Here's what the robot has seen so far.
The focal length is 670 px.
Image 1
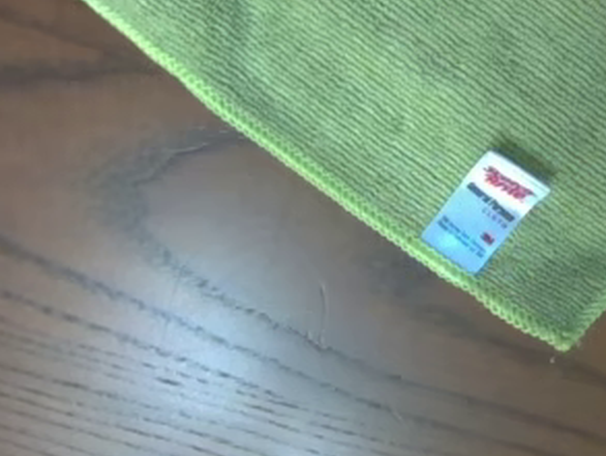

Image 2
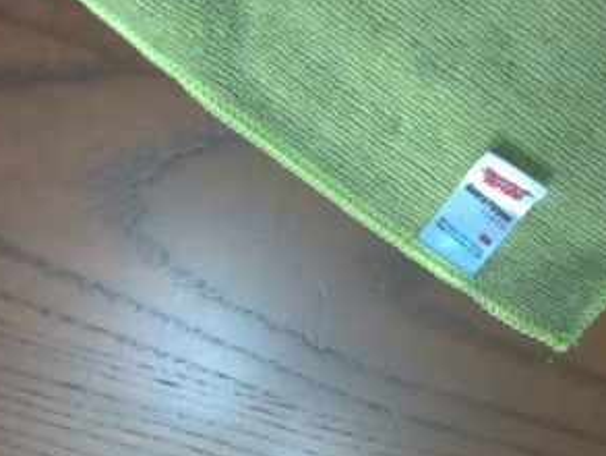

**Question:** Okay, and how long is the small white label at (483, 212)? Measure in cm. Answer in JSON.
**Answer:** {"value_cm": 3.5}

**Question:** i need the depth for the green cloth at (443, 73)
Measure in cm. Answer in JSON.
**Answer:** {"value_cm": 19.9}

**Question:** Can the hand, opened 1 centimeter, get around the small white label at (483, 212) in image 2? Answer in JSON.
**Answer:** {"value": false}

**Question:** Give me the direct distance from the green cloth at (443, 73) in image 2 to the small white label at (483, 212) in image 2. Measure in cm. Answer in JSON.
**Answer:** {"value_cm": 4.3}

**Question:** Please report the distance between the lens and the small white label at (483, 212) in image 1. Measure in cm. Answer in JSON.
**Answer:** {"value_cm": 20.6}

